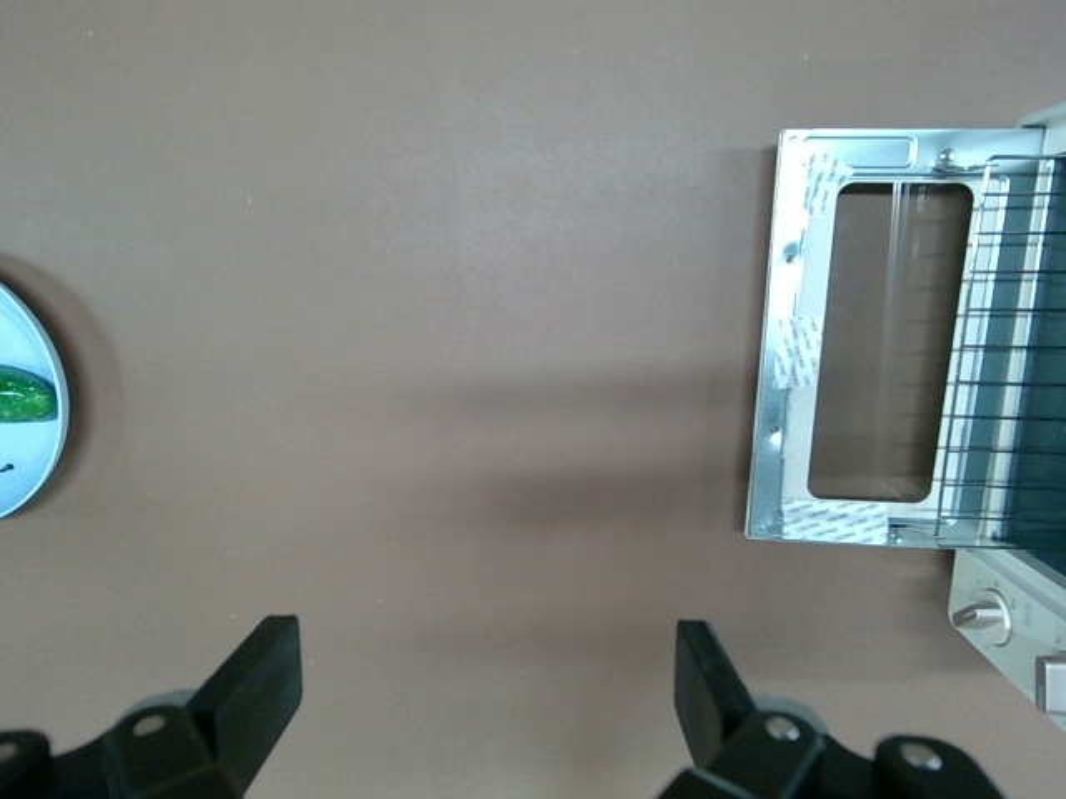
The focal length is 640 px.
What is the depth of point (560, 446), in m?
0.51
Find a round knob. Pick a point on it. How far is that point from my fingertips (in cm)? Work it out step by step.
Where the fingertips would meet: pixel (500, 621), depth ≈ 15.5 cm
Round knob: pixel (990, 615), depth ≈ 42.7 cm
Forward = object depth - fingertip depth = 42.7 - 15.5 = 27.2 cm
Right of the fingertips ≈ 31.2 cm
Down from the fingertips ≈ 9.1 cm
Straight-line distance = √(forward² + right² + down²) = √(27.2² + 31.2² + 9.1²) = 42.4 cm
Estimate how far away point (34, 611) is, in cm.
56.8
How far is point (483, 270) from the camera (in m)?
0.49
